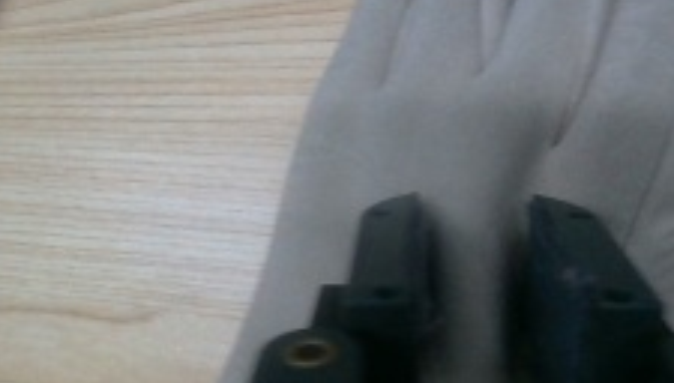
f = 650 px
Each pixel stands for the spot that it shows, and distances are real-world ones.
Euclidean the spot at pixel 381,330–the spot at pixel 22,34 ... 15.6 centimeters
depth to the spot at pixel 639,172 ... 10.1 centimeters
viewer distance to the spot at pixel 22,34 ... 18.8 centimeters
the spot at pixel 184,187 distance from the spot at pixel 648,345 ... 10.7 centimeters
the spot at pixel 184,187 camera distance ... 14.9 centimeters
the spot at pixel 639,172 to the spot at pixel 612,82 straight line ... 2.0 centimeters
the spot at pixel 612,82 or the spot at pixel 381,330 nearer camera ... the spot at pixel 381,330
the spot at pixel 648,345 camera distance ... 6.7 centimeters
